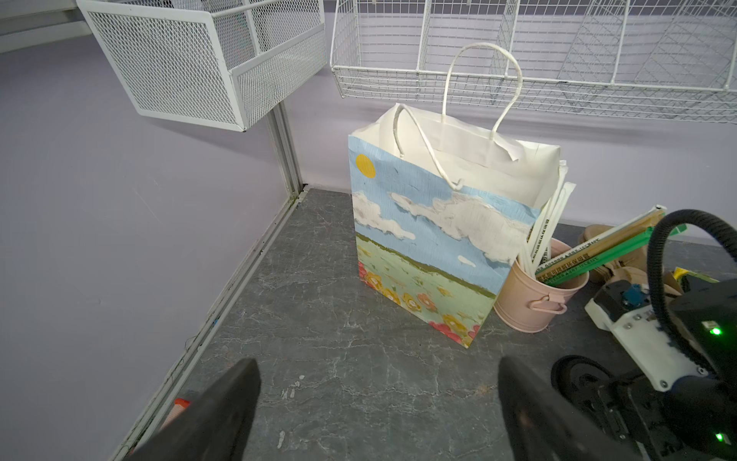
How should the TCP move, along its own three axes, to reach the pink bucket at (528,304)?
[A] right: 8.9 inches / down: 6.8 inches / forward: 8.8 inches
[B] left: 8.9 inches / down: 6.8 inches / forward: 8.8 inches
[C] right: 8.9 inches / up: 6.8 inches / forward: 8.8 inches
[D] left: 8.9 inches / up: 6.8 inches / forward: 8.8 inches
A
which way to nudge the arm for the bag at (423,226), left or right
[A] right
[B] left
A
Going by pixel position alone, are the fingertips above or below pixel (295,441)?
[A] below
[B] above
B
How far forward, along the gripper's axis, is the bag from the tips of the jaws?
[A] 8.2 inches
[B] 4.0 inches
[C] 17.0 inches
A
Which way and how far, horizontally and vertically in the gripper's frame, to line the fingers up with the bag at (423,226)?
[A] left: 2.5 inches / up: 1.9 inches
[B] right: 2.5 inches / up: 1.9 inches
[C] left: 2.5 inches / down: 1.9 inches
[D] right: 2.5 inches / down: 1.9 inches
D
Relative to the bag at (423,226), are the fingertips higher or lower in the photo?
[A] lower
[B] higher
A
